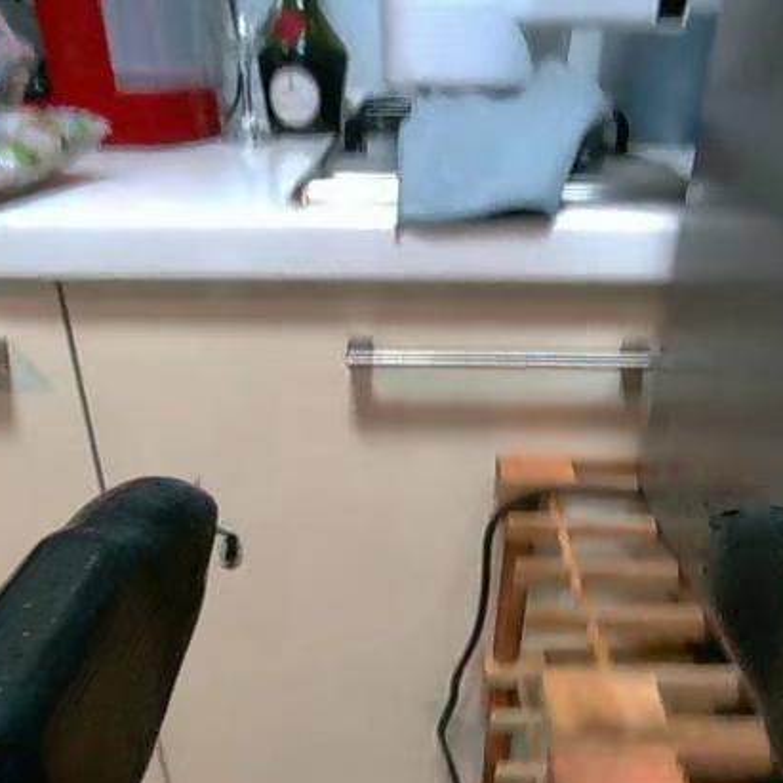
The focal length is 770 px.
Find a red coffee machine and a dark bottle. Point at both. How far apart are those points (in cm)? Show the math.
Red coffee machine: pixel (130, 48), depth ≈ 76.4 cm
Dark bottle: pixel (303, 58), depth ≈ 82.9 cm
Gap in the image plane ≈ 16.8 cm
Depth gap = 82.9 − 76.4 = 6.5 cm
Straight-line distance = √(gap in the image plane² + depth gap²) = √(16.8² + 6.5²) = 18.0 cm
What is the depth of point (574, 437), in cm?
52.2
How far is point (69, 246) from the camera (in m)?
0.471
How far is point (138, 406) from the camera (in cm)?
53.0
